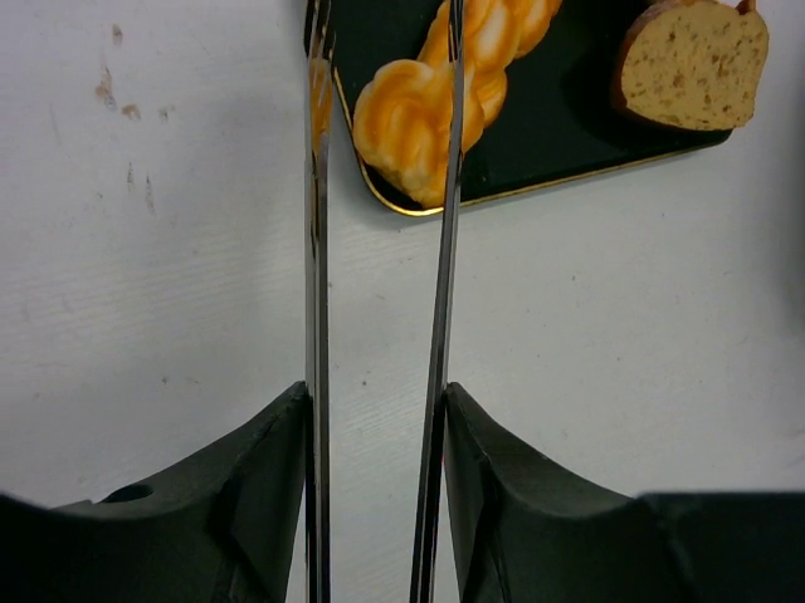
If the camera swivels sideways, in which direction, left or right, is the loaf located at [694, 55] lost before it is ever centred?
left
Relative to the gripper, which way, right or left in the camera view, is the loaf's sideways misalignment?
right
